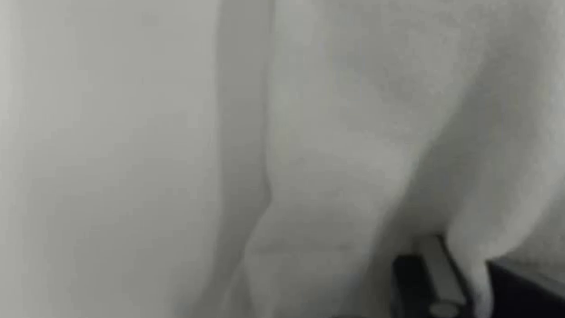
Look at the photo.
How far would I have to move to get from pixel (5, 101) to pixel (550, 204) in a straight line? (Unit: centimeters) Number only.
Answer: 13.4
how far is pixel (402, 268) from pixel (525, 7) in real life
(Unit: centimeters) Number only.
Answer: 6.4
What depth does the camera see pixel (525, 7) at? (Unit: centimeters) Number only.
Answer: 14.3
How far away from the viewer does pixel (402, 268) sit? (Unit: centimeters) Number only.
Answer: 15.3
In this picture, how far from the camera is pixel (5, 101)? (Unit: centimeters) Number only.
Answer: 17.3
Checking: how far is pixel (322, 62) from my camera right now? (Unit: centimeters) Number only.
Answer: 15.7
what depth is pixel (550, 204) at
(Unit: centimeters) Number only.
Answer: 14.8
Work out how far pixel (224, 139) is from the camera's viewpoint. (Unit: centimeters) Number only.
Answer: 17.0
